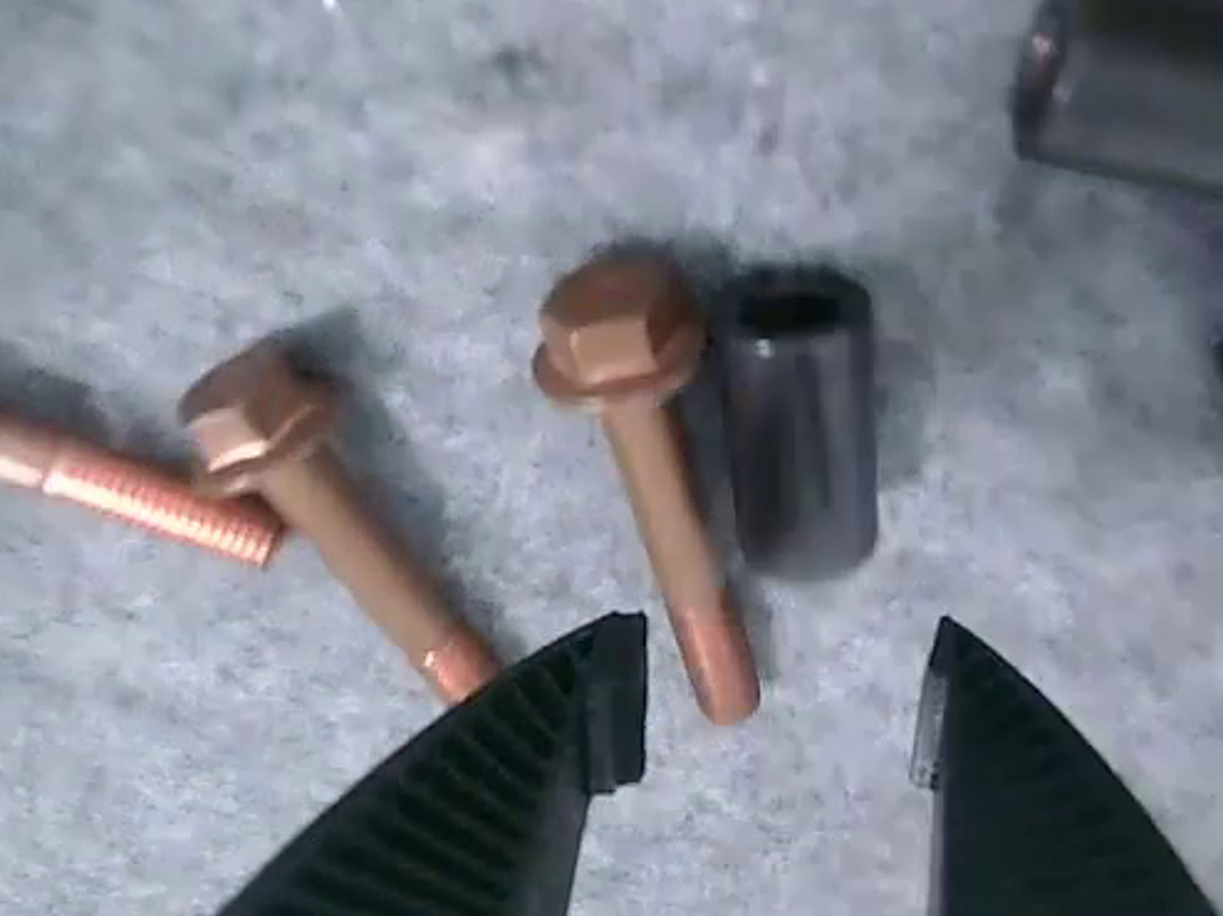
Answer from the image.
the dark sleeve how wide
I'd say 1.7 centimeters.
